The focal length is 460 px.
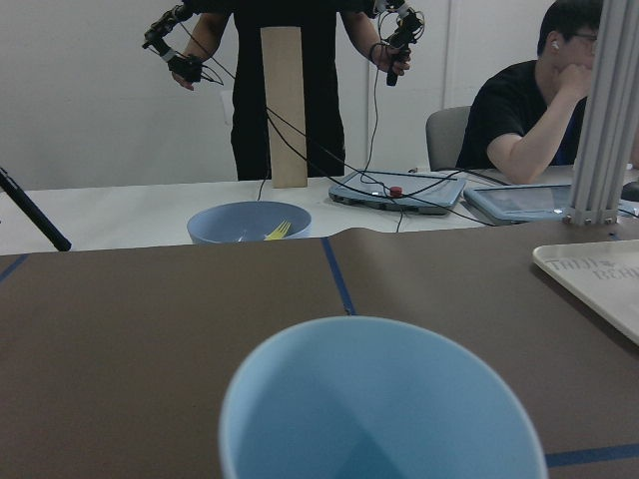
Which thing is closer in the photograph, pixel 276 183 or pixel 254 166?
pixel 276 183

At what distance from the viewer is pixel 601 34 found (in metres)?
0.587

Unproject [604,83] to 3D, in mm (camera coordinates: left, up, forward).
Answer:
(-369, 206, 600)

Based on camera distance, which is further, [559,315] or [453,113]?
[453,113]

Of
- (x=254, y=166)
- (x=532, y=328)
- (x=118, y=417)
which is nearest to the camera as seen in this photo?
(x=118, y=417)

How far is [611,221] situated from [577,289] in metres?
0.255

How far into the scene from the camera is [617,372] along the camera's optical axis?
0.384 metres

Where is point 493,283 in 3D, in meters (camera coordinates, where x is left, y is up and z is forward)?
(-0.196, -0.047, 0.525)

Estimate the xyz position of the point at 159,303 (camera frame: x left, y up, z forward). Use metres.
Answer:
(0.171, -0.066, 0.494)

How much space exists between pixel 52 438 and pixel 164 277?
24.0cm

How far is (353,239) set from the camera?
0.632 meters

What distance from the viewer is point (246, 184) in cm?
125.6

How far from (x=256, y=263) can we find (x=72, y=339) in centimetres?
22.0

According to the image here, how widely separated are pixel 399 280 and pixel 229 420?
15.66 inches

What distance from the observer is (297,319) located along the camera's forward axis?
46.3 centimetres

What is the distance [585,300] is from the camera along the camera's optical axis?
472mm

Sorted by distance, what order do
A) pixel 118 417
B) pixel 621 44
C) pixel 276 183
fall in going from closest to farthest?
pixel 118 417 < pixel 621 44 < pixel 276 183

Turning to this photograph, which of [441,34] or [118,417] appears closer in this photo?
[118,417]

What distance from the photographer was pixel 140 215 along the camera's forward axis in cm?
104.6

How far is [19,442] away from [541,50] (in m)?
1.468

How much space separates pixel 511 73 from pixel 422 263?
40.08 inches

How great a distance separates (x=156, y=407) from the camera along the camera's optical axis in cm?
35.4

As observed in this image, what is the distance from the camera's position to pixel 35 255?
0.607m
